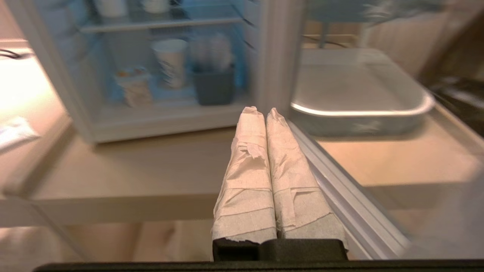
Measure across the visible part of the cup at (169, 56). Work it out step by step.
True size ≈ 10.2 cm
Opposite edges: (169, 39), (169, 86)
Apparent size = 86 − 39 = 47 px
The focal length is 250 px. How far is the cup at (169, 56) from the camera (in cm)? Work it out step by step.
Distance from the camera = focal length × true size / apparent size = 250 × 10.2 / 47 = 54.3 cm
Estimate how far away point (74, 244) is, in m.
0.533
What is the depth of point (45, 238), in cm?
67.8
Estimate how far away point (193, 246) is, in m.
0.728
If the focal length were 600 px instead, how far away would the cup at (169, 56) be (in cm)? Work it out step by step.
Distance from the camera = focal length × true size / apparent size = 600 × 10.2 / 47 = 130.2 cm
